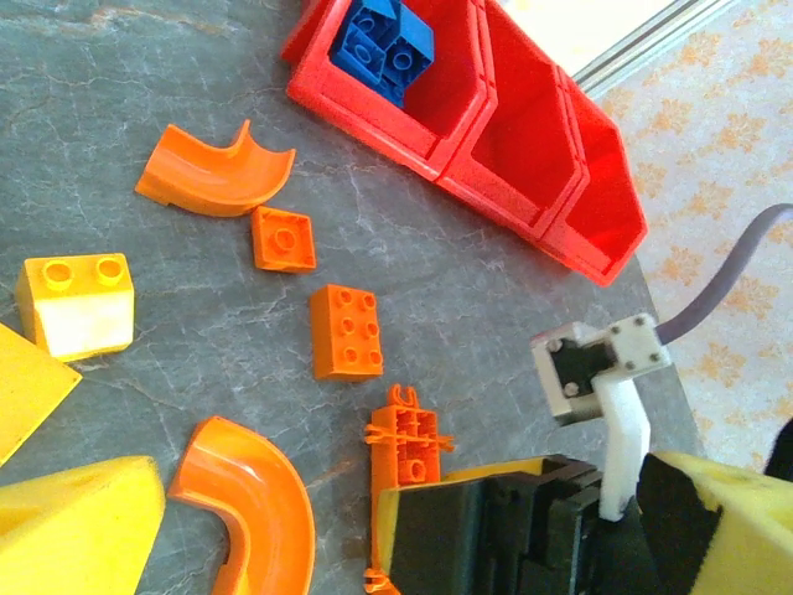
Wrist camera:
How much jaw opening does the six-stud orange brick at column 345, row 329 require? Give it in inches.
Roughly 1.4 in.
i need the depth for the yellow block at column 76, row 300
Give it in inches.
Roughly 6.6 in.
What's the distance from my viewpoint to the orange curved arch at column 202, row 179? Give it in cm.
Roughly 23.8 cm.
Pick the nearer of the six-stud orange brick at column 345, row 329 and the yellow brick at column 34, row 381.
The yellow brick.
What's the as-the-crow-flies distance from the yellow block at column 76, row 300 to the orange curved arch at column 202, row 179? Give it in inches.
Roughly 3.7 in.
